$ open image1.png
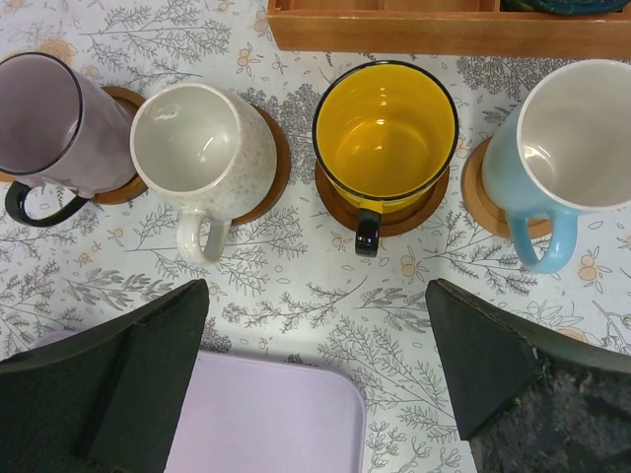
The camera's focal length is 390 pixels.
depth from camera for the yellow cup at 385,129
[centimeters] 31.6
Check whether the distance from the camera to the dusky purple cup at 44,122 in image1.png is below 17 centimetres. No
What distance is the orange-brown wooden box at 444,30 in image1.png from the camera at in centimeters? 29.2
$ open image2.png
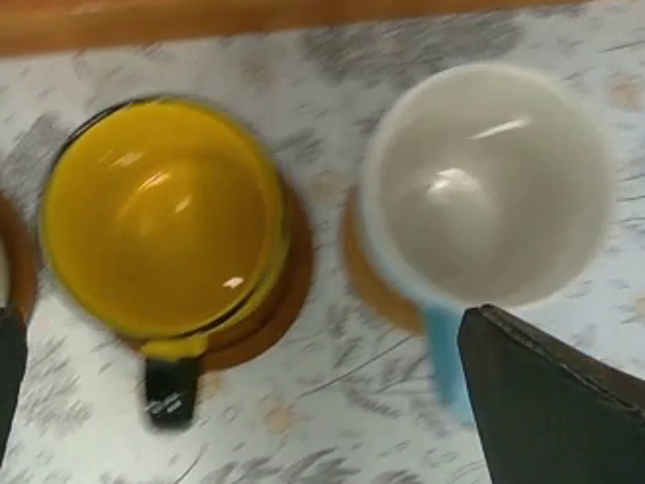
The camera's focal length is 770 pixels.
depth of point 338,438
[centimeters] 35.1
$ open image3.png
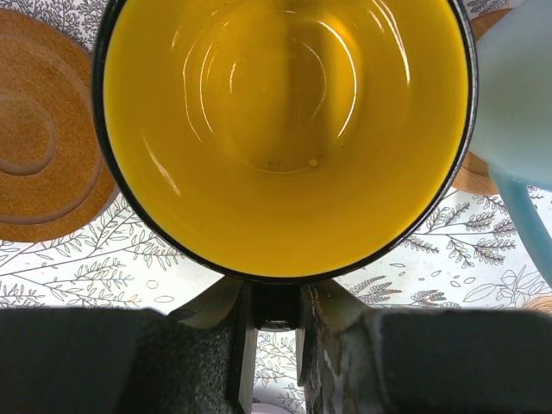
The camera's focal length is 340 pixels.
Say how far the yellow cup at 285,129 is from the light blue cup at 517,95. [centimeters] 8.3
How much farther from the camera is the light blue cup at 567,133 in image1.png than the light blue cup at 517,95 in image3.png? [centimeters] 15.9
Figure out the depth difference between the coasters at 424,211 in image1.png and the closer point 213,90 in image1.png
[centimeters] 6.1
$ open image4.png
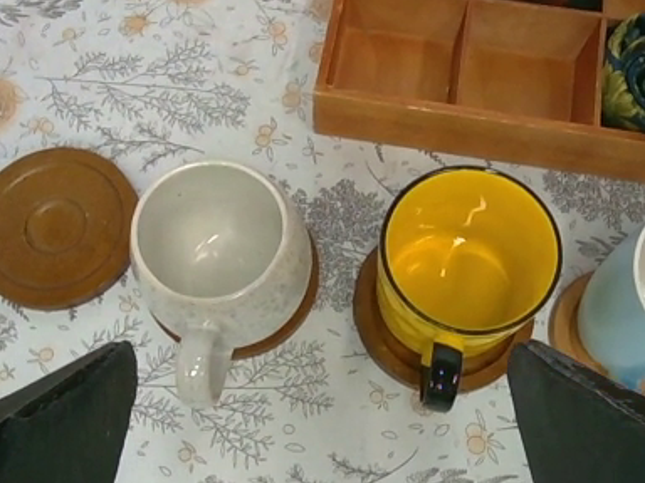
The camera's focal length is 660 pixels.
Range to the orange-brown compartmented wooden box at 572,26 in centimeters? 43.3
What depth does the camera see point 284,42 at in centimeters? 47.7
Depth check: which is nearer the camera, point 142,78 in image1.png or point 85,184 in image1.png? point 85,184 in image1.png
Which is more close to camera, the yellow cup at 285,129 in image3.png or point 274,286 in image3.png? point 274,286 in image3.png
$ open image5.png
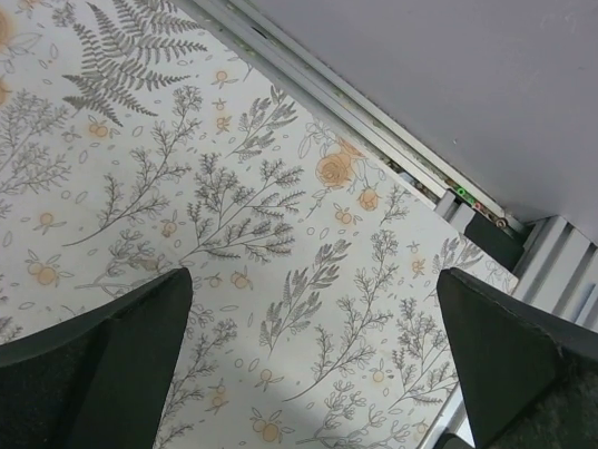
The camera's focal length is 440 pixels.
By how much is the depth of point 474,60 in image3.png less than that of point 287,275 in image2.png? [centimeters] 27.0
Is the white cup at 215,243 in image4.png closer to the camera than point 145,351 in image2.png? No
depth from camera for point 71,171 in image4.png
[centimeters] 43.2
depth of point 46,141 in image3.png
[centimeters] 16.6
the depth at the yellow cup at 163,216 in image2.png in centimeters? 35.2
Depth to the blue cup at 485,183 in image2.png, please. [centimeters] 34.6
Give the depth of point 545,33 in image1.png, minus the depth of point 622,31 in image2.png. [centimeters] -9.0
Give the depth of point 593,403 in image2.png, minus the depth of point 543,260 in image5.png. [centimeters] -28.3
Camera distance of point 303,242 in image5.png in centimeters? 35.5
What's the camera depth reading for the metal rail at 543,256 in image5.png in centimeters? 38.2
